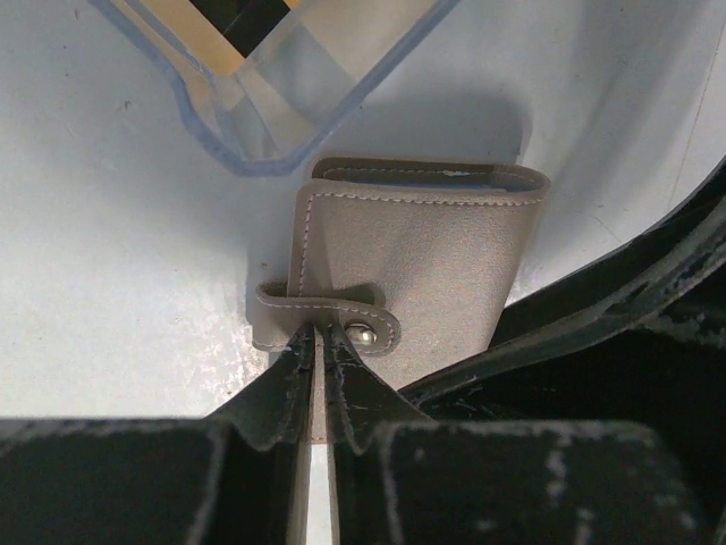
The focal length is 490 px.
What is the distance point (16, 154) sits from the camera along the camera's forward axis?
106 millimetres

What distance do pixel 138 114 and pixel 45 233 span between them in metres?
0.04

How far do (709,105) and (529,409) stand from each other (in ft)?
0.45

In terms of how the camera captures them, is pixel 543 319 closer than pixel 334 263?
No

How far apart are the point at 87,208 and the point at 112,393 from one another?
0.07 m

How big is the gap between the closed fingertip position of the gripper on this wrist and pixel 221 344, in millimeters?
35

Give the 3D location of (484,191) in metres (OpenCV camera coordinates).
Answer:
(0.033, -0.022, 0.137)

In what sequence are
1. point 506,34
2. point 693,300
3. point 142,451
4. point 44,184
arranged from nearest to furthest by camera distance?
point 142,451, point 693,300, point 44,184, point 506,34

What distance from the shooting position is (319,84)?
0.12m

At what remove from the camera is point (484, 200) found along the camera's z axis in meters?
0.14

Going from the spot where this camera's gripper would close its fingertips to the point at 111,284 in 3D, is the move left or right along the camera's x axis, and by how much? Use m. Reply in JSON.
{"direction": "left", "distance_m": 0.057}

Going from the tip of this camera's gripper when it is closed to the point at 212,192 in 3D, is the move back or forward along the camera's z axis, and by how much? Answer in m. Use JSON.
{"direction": "back", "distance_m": 0.020}

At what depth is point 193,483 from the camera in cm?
3.1

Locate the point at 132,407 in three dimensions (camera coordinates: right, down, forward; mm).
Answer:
(-78, 46, 159)

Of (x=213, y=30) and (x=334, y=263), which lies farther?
(x=334, y=263)

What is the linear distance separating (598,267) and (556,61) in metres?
0.07

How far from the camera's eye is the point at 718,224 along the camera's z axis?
0.09 metres

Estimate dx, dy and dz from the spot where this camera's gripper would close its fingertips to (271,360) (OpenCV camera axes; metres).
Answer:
(-0.019, 0.012, 0.020)

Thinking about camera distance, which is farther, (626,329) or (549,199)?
(549,199)

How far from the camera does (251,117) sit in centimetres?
12.2

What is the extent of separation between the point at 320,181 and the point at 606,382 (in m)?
0.08

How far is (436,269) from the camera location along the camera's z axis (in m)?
0.15

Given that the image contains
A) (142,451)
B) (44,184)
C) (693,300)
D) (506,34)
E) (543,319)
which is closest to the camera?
(142,451)

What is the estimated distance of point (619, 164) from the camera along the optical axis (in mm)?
179

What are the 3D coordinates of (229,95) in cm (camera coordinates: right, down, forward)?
(-3.3, -4.3, 11.7)

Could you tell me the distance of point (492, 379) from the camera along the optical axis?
0.389 feet

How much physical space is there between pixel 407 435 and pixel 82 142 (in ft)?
0.36
